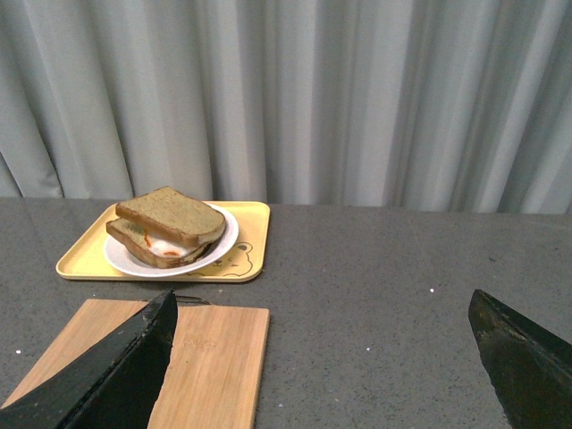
Locate a plate with one point. Not visible? Then just say "can't see it".
(121,259)
I'm checking: the point at (32,67) further than 0.3 metres from the camera? (yes/no)
yes
